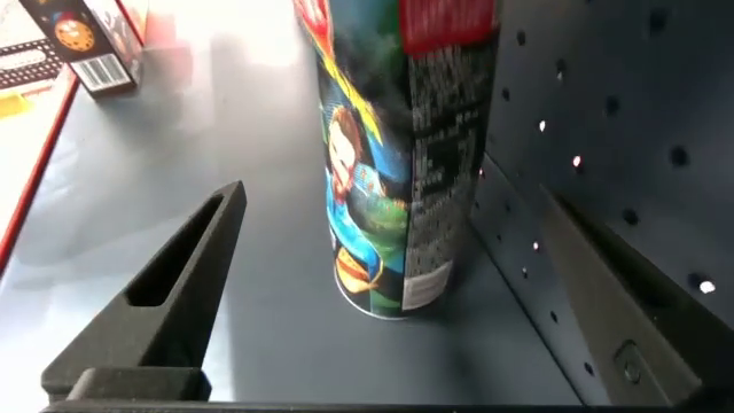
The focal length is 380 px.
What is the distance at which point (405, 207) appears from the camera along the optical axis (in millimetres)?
129

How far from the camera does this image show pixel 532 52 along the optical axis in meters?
0.137

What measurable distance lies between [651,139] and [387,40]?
7.9cm

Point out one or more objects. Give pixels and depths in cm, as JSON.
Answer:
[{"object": "standing can", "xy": [400, 172], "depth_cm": 11.8}]

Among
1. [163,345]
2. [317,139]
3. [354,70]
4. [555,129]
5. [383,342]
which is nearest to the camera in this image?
[163,345]

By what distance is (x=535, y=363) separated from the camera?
0.613 ft

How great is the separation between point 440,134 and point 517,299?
0.449 ft

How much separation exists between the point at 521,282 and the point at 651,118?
0.380 ft

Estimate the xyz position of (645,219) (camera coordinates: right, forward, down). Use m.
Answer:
(0.085, 0.113, 0.004)

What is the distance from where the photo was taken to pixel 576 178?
0.136 m

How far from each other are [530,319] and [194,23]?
46.8 cm

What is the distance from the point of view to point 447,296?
0.693ft

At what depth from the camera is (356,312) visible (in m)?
0.210

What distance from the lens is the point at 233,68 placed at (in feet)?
1.225

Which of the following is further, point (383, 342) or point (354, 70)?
point (383, 342)

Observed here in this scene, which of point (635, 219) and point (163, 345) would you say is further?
point (635, 219)

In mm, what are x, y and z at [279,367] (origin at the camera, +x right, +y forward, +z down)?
(-45, 195, 85)

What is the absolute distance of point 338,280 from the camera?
0.207 meters
